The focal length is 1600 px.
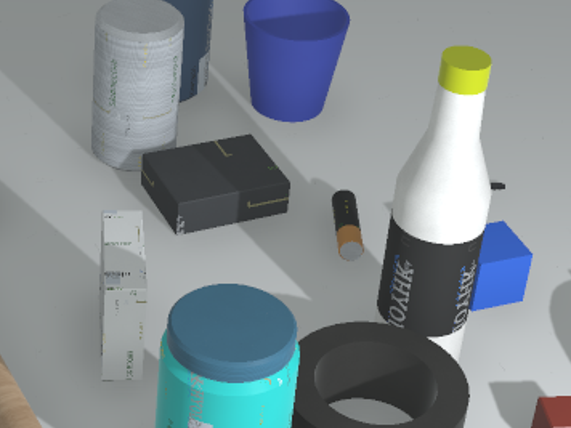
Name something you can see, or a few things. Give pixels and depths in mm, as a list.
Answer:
- cup (292, 64): 1265 mm
- can (135, 80): 1175 mm
- bottle (440, 210): 977 mm

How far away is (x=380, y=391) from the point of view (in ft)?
3.395

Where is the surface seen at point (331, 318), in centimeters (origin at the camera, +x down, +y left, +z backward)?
(7.2, -3.2, -110.4)

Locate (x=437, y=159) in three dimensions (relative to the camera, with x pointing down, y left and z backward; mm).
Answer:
(-33, -92, -970)

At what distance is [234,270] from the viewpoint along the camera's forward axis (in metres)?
1.138

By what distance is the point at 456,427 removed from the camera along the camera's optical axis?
95.8 cm

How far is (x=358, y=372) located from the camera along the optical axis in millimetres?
1026

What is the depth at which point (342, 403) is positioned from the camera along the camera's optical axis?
1.035 m

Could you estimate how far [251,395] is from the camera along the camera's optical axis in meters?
0.882

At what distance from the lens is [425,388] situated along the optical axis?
1.006 m

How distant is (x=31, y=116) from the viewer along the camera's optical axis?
4.193 feet
